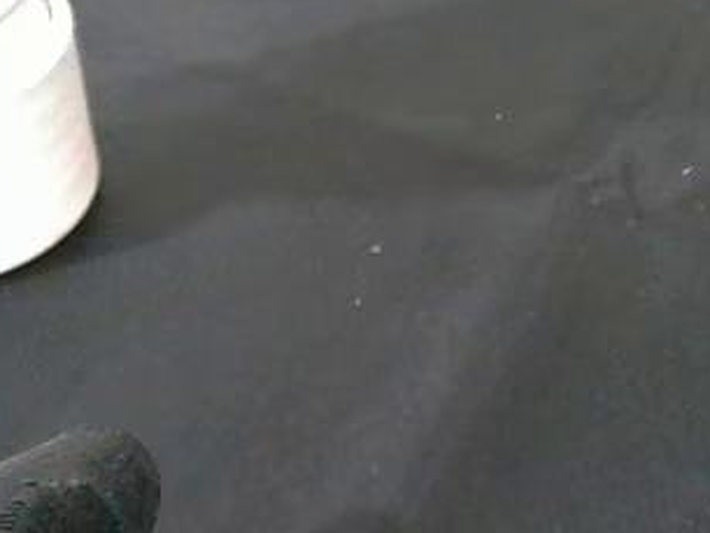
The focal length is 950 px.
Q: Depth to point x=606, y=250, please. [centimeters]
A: 24.5
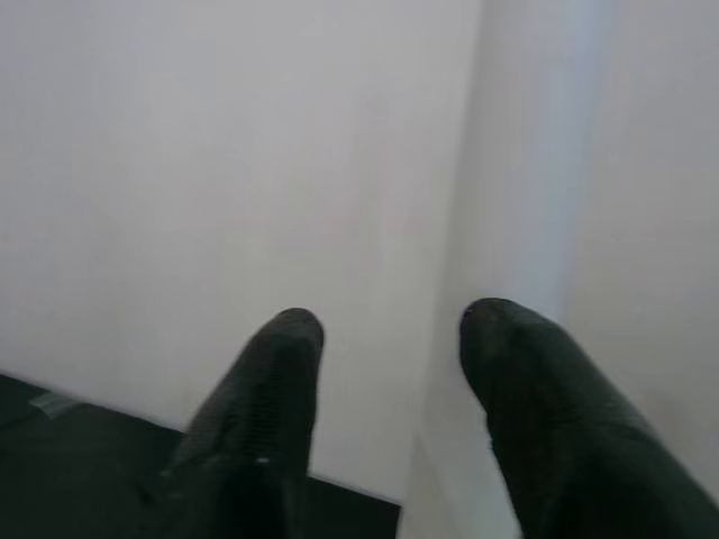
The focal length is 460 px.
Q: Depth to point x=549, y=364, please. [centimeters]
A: 7.0
